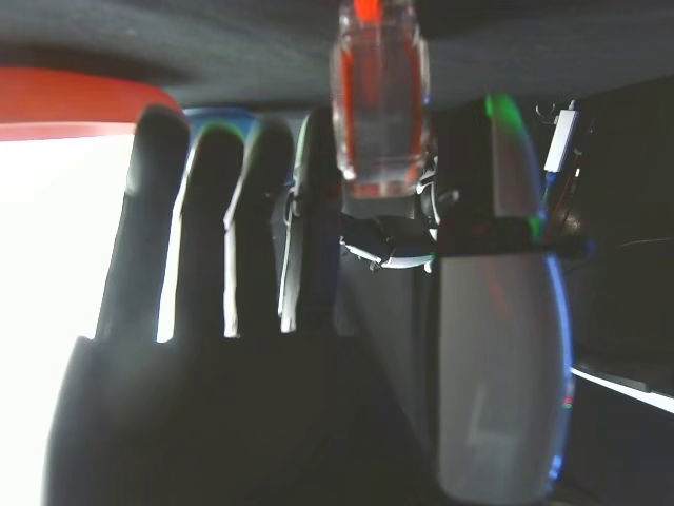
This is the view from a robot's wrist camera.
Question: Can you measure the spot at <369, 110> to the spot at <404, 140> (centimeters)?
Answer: 1.5 cm

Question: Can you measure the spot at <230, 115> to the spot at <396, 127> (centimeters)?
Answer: 24.9 cm

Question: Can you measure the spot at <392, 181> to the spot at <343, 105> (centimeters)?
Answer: 3.3 cm

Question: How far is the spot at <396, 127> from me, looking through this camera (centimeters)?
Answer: Depth: 10.2 cm.

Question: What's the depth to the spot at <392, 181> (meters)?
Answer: Its depth is about 0.123 m.

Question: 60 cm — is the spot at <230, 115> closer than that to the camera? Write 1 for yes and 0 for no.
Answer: 1

